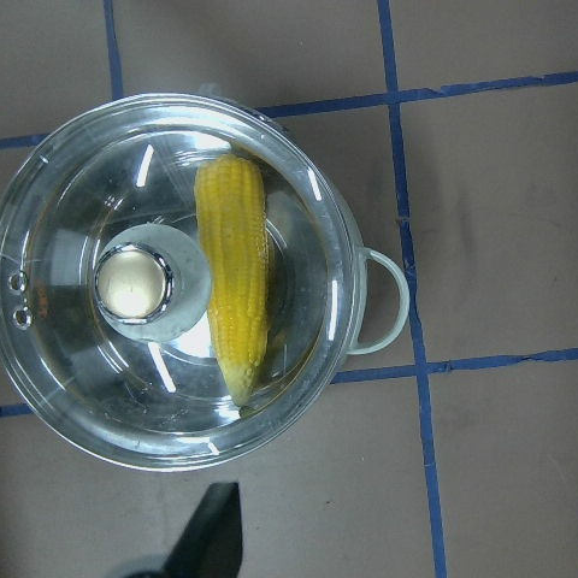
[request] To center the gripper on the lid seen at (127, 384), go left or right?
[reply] For the lid seen at (127, 384), it's left.
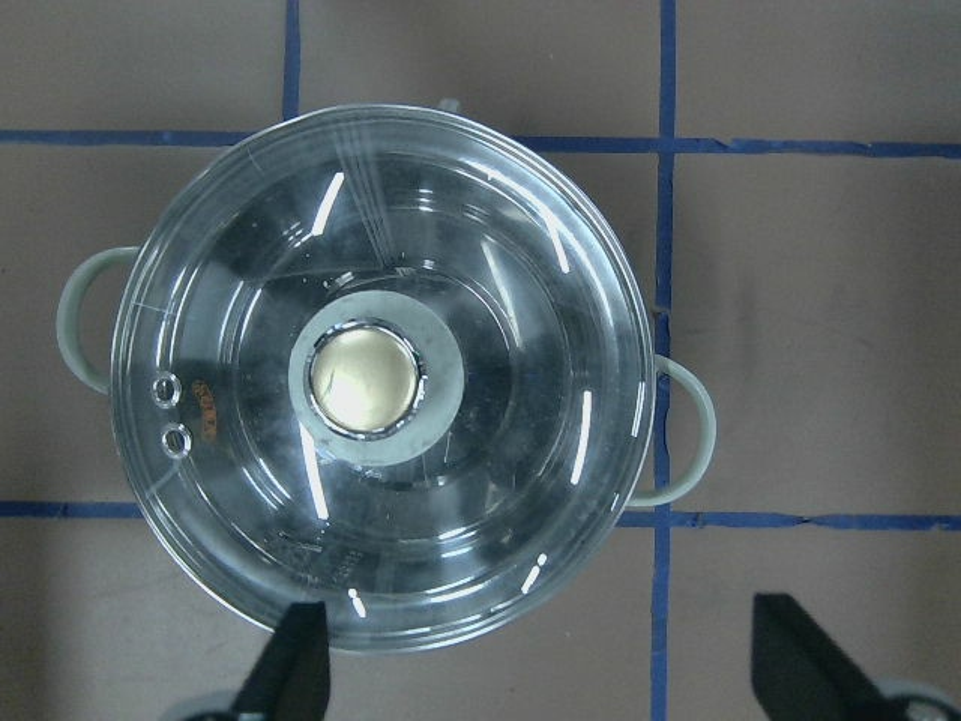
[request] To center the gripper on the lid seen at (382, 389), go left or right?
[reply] For the lid seen at (382, 389), it's left.
